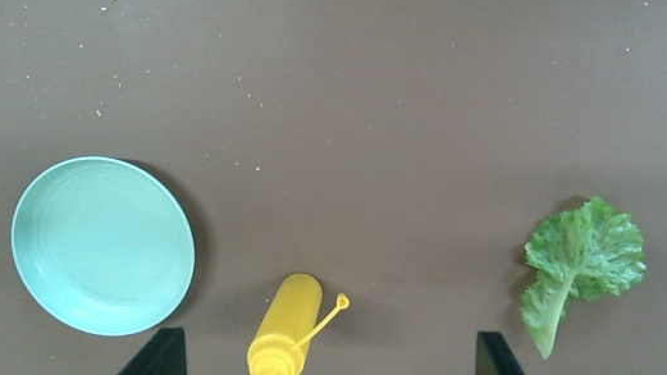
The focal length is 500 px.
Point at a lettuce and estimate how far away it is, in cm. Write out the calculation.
Position in the image: (585, 250)
Opposite edges: (521, 309), (630, 219)
Size in the image = sqrt((630 - 521)^2 + (309 - 219)^2) = 141 px
Real size ≈ 14.6 cm
Distance from the camera = focal length * real size / size in the image = 500 * 14.6 / 141 = 51.8 cm
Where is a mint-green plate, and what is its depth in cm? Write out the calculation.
Position in the image: (101, 233)
Opposite edges: (12, 245), (193, 245)
Size in the image = 193 - 12 = 181 px
Real size ≈ 19.8 cm
Distance from the camera = focal length * real size / size in the image = 500 * 19.8 / 181 = 54.7 cm
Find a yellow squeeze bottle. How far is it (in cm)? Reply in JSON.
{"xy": [278, 352], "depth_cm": 40.0}
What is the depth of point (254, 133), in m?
0.520
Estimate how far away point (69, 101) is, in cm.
52.3
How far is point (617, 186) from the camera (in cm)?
51.4
